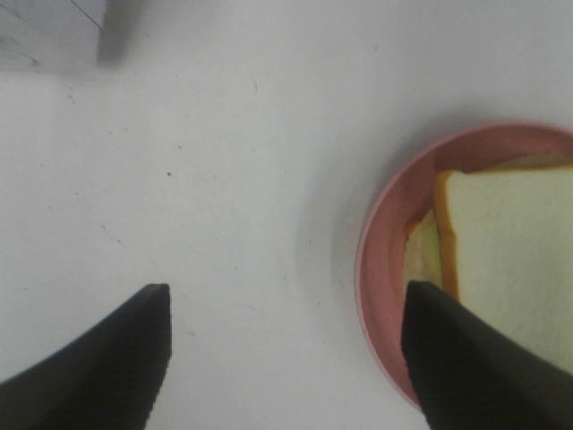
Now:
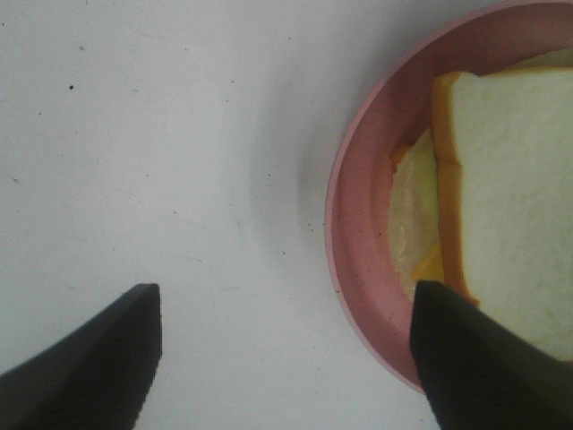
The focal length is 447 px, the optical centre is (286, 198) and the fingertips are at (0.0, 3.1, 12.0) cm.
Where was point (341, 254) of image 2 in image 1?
[367, 304]
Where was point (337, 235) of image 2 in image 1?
[363, 289]
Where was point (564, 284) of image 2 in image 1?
[539, 326]
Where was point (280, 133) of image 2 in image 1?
[319, 211]
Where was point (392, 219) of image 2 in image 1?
[406, 276]
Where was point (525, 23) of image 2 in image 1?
[501, 139]
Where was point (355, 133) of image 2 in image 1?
[379, 210]
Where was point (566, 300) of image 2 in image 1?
[541, 339]
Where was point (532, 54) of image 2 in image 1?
[506, 159]
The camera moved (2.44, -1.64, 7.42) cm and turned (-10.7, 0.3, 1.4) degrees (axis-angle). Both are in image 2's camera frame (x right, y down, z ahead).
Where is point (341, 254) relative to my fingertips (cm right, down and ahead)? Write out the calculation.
Match in image 1: (367, 304)
Lens distortion: small
With the camera's turn undone = (367, 304) rotated by (10.7, -0.3, -1.4) degrees = (364, 217)
Parallax in y = 217 - 254 = -37 px
Pixels from centre = 217 - 198 = 19 px
Depth = (focal length · move down - pixels from centre · move ahead) / parallax = (447 · (-1.64) - 19 · 7.42) / (-37) = (-733.08 - 140.98) / (-37) = -874.06 / (-37) = 23.6 cm
Right of the camera = (x - centre x) · depth / focal length = (341 - 286) · 23.6 / 447 = 2.9 cm
Down from the camera = (y - centre y) · depth / focal length = (254 - 198) · 23.6 / 447 = 3.0 cm
From the fingertips = (right, down, depth) - fingertips = (2.9, 3.0, 23.6) - (0.0, 3.1, 12.0) = (2.9, -0.1, 11.6) cm
Between the fingers? no
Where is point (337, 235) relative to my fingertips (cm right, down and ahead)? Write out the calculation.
Match in image 1: (363, 289)
Lens distortion: small
With the camera's turn undone = (363, 289) rotated by (10.7, -0.3, -1.4) degrees = (360, 202)
Parallax in y = 202 - 235 = -33 px
Pixels from centre = 202 - 198 = 4 px
Depth = (focal length · move down - pixels from centre · move ahead) / parallax = (447 · (-1.64) - 4 · 7.42) / (-33) = (-733.08 - 29.68) / (-33) = -762.76 / (-33) = 23.1 cm
Right of the camera = (x - centre x) · depth / focal length = (337 - 286) · 23.1 / 447 = 2.6 cm
Down from the camera = (y - centre y) · depth / focal length = (235 - 198) · 23.1 / 447 = 1.9 cm
From the fingertips = (right, down, depth) - fingertips = (2.6, 1.9, 23.1) - (0.0, 3.1, 12.0) = (2.6, -1.2, 11.1) cm
Between the fingers? no
